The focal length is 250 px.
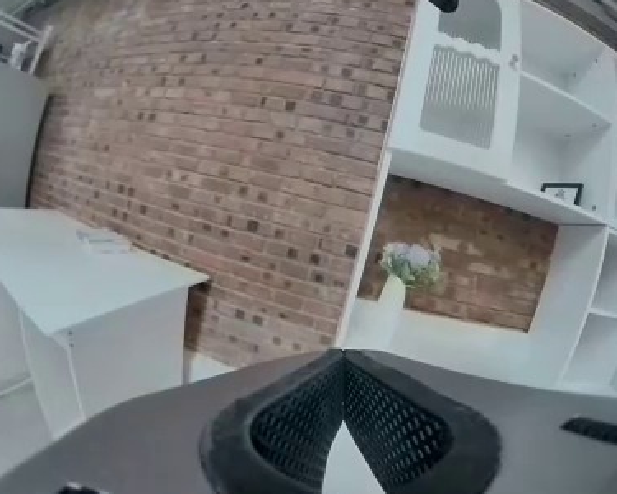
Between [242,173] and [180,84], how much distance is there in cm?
52.3

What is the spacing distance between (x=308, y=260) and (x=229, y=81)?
76.9 centimetres

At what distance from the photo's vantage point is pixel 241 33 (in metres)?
0.82

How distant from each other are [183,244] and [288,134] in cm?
59.3

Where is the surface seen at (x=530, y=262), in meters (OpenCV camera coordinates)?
(0.831, 0.076, 0.726)

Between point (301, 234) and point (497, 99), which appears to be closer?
point (497, 99)

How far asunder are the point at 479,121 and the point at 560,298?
635mm

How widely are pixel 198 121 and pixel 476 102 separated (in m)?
0.96

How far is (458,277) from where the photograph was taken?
78.8 centimetres

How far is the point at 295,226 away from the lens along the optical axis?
34.30 inches

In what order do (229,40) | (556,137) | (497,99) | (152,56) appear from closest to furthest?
(497,99), (556,137), (229,40), (152,56)

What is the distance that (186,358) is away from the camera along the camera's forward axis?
3.280ft

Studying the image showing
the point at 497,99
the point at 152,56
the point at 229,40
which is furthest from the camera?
the point at 152,56

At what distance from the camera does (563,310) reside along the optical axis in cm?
53.3

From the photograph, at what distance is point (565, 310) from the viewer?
1.728ft

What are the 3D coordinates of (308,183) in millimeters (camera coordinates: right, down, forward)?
(-2, -220, 846)

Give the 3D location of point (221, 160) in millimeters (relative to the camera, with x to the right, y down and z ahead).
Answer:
(-335, -321, 893)

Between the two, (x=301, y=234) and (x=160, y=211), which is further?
(x=160, y=211)

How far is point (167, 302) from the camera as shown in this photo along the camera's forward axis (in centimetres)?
74.2

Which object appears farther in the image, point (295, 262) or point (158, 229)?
point (158, 229)

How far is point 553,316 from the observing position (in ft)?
1.87

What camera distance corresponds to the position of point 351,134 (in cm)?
79.9

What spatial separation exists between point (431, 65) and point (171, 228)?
104.5 cm
